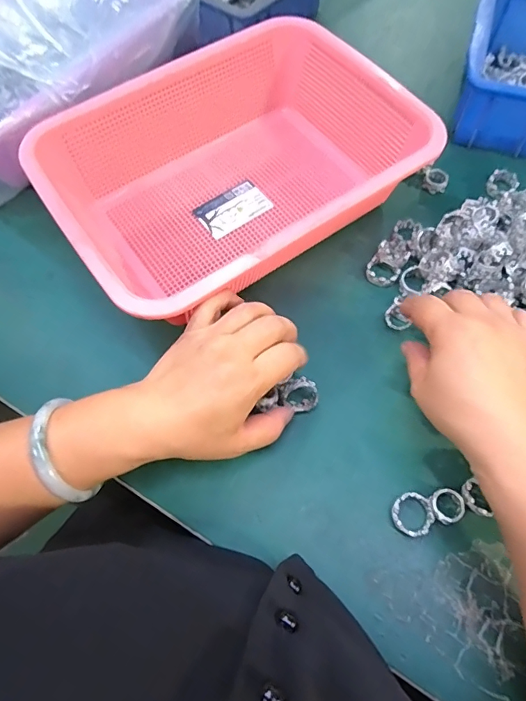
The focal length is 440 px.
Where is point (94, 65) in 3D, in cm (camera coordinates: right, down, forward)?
(-15.0, -25.5, 39.2)

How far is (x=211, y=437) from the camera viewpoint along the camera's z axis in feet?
0.92

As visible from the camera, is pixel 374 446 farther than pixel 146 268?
No

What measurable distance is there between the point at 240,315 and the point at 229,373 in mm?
46

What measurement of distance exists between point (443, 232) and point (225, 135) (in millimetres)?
247

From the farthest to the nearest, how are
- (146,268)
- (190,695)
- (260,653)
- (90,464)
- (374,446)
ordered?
1. (146,268)
2. (374,446)
3. (90,464)
4. (260,653)
5. (190,695)

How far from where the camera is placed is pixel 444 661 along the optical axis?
276mm

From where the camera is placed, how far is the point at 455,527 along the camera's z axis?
30.5 centimetres

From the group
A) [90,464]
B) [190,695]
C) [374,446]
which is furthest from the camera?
[374,446]

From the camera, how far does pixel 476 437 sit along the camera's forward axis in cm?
24.4

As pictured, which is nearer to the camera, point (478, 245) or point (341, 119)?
point (478, 245)

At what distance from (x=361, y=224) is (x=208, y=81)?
0.20 meters

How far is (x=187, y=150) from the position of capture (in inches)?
17.63

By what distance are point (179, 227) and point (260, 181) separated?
0.10 m

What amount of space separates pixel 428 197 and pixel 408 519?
305 millimetres

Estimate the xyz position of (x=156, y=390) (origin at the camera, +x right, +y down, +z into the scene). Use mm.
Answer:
(-69, 26, 283)

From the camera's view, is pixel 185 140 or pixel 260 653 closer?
pixel 260 653

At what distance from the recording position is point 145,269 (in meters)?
0.40

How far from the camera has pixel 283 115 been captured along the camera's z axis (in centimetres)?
46.7

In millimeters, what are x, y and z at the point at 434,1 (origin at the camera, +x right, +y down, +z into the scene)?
(218, -444, 558)

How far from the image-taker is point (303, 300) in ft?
1.25

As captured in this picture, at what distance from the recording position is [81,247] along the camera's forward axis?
1.030ft

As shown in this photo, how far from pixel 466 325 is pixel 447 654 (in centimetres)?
20.8
